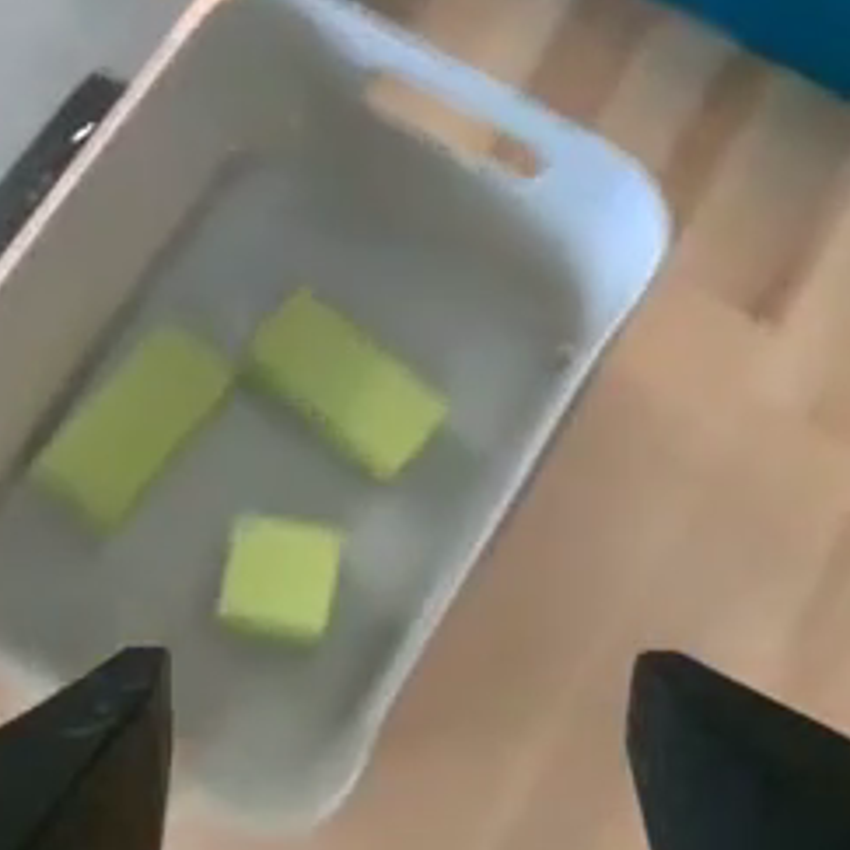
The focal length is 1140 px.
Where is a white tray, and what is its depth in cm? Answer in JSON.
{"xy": [575, 204], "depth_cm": 31.2}
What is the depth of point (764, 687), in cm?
34.2
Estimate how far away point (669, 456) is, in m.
0.358
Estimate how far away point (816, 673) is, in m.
0.343
